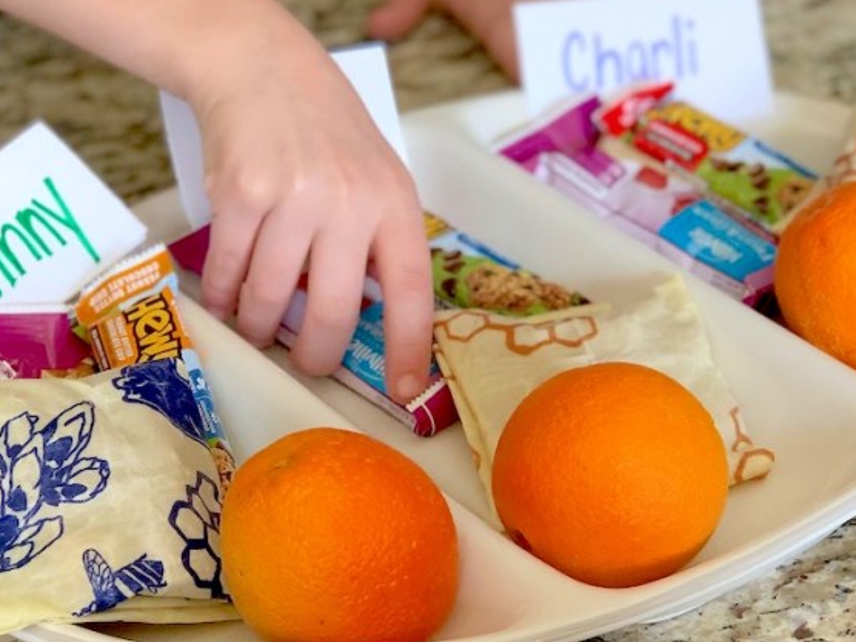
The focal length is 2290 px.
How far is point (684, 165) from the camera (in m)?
0.94
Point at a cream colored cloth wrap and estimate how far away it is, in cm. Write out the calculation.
Position in the image: (579, 342)
Edge pixels: (436, 354), (721, 373)
Size in the image = sqrt((721 - 436)^2 + (373 - 354)^2) = 286 px
Real size: about 10.1 cm
Depth = focal length * real size / size in the image = 2290 * 10.1 / 286 = 80.9 cm
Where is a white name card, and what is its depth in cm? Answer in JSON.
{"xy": [3, 240], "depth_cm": 83.7}
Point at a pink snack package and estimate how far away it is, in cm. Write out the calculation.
Position in the image: (356, 353)
Edge pixels: (187, 236), (454, 422)
Size in the image = sqrt((454 - 187)^2 + (422 - 236)^2) = 325 px
Real size: about 12.0 cm
Depth = focal length * real size / size in the image = 2290 * 12.0 / 325 = 84.6 cm
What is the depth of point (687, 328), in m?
0.82
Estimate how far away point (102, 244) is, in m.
0.86
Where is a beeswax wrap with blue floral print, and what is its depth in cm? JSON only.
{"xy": [76, 494], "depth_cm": 72.8}
